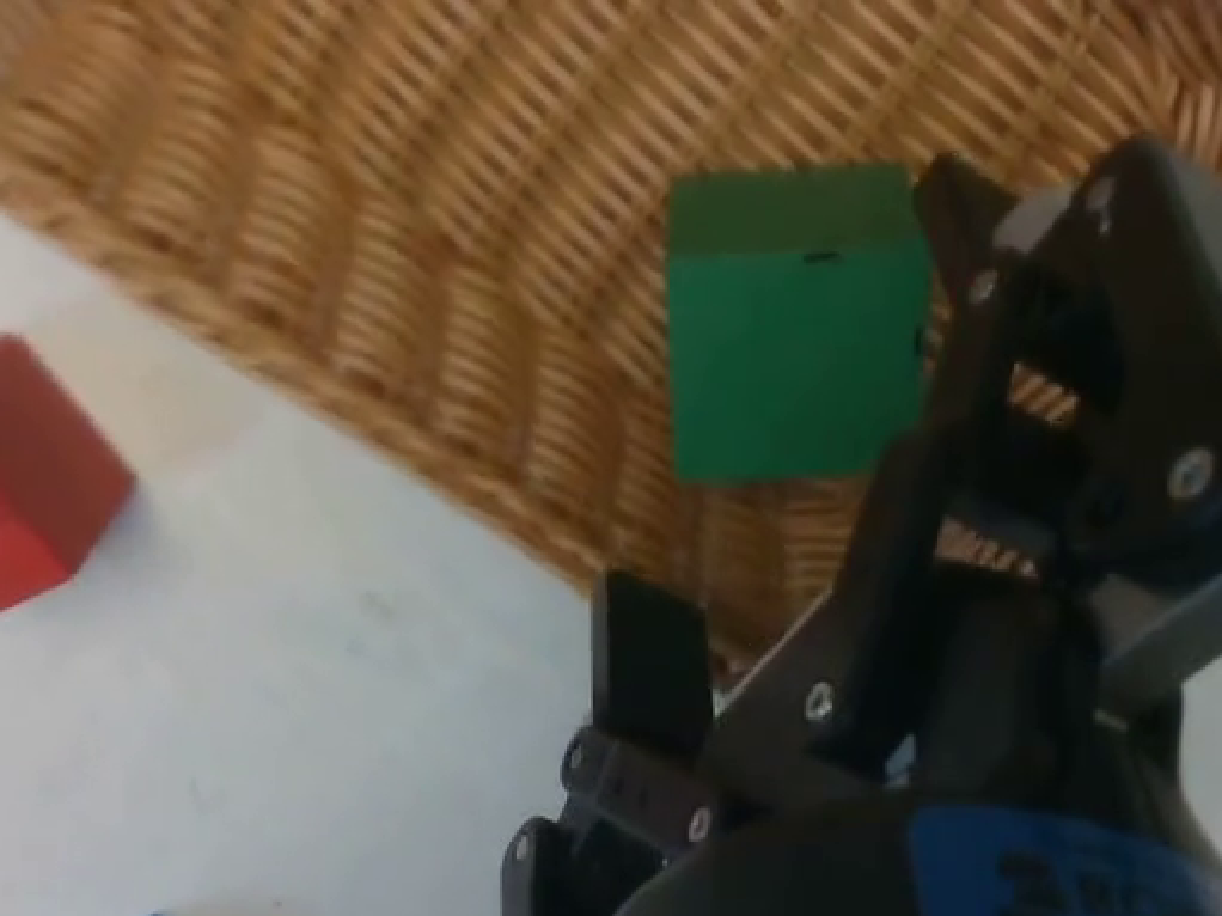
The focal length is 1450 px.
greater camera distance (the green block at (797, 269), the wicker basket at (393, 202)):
wicker basket
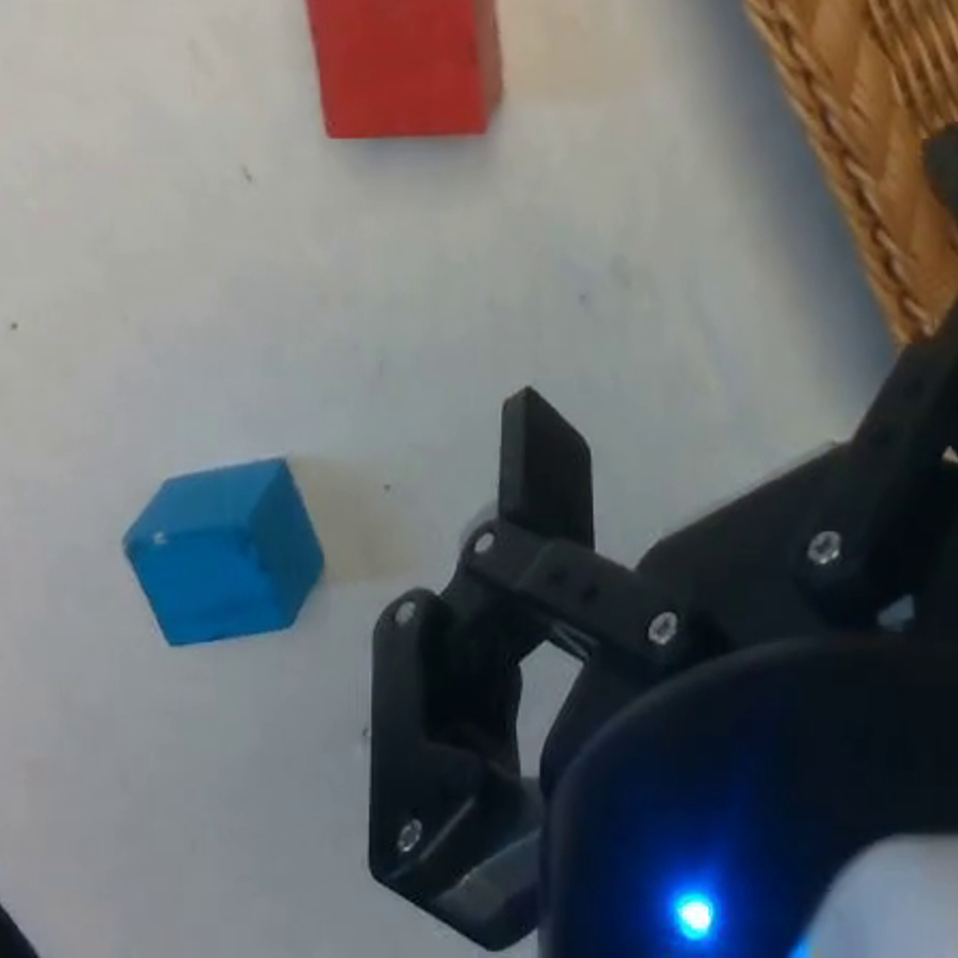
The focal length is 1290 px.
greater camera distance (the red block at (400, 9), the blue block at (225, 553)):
blue block
